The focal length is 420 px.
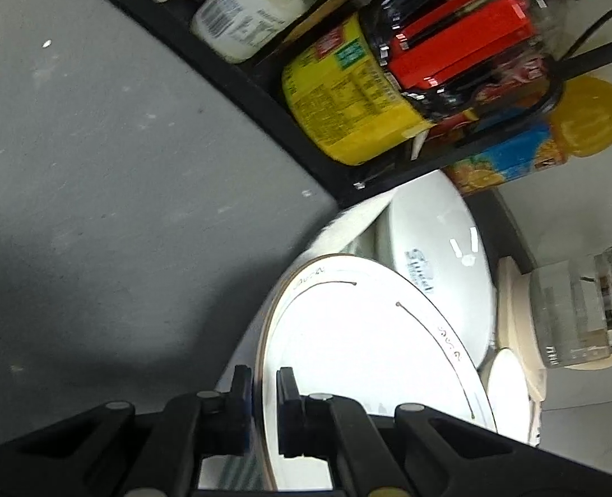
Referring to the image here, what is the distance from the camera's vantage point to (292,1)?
237 mm

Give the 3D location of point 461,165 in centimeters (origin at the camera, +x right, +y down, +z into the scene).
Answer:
(16.4, -8.9, 41.4)

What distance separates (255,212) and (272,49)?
12.5 centimetres

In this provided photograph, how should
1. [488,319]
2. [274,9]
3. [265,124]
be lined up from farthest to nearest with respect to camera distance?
[488,319] > [265,124] > [274,9]

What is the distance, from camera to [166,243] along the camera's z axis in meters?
0.214

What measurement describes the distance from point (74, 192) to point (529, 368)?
58.2cm

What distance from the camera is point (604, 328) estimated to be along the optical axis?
16.67 inches

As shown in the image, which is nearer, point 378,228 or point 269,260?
point 269,260

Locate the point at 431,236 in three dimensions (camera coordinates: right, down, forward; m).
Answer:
(0.125, -0.013, 0.405)

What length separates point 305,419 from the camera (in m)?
0.103

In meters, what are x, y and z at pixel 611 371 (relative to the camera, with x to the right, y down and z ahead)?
(0.765, 0.281, 0.798)

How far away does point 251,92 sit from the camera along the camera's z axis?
264mm

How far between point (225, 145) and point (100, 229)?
106 millimetres

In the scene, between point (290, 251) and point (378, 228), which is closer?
point (290, 251)

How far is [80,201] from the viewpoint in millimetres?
185

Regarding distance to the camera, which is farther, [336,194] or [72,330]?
[336,194]

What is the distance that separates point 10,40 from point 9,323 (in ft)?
0.518

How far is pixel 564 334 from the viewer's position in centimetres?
45.8

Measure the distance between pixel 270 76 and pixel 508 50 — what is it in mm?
172

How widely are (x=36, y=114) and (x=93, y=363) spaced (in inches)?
5.17

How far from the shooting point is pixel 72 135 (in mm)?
189

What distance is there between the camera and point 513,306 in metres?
0.512

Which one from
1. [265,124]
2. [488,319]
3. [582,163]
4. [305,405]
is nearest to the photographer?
[305,405]
